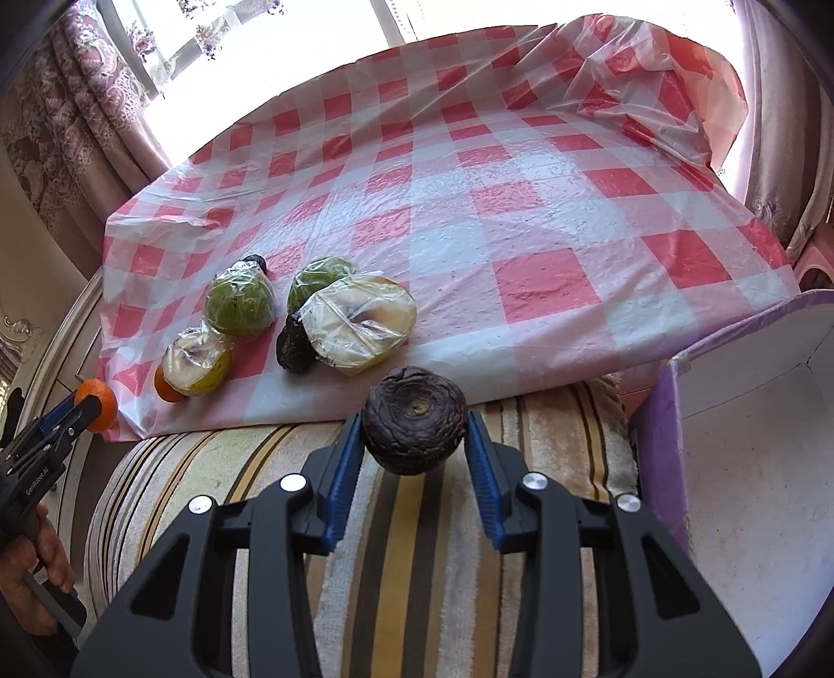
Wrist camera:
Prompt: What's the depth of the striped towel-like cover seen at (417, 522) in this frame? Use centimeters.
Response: 11.2 cm

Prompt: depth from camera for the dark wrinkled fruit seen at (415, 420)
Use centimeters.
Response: 11.2 cm

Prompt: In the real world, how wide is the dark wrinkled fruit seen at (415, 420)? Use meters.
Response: 0.041 m

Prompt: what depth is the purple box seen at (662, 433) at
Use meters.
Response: 0.113 m

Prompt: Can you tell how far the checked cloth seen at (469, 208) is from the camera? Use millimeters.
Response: 252 mm

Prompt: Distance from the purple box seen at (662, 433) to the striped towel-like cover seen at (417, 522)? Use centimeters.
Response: 11.8 cm

